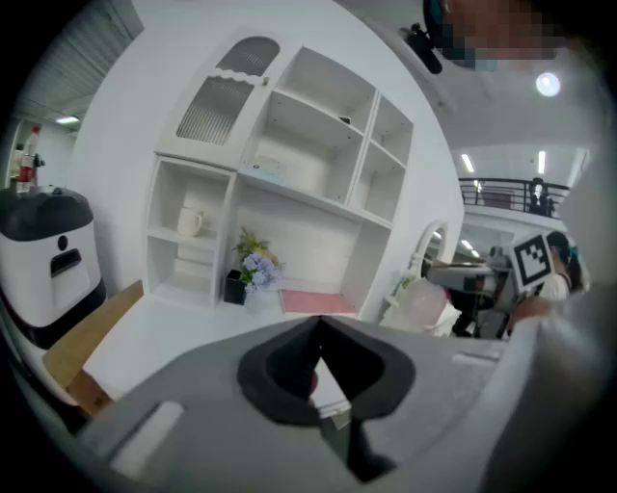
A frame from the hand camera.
[INFO] farther one between point x=394, y=259 and point x=254, y=294: point x=394, y=259
[INFO] point x=224, y=138 camera range: 37.4 cm
[INFO] nearer item, point x=358, y=206 vs point x=404, y=186: point x=404, y=186
[INFO] point x=364, y=317 depth estimate: 113.5 cm
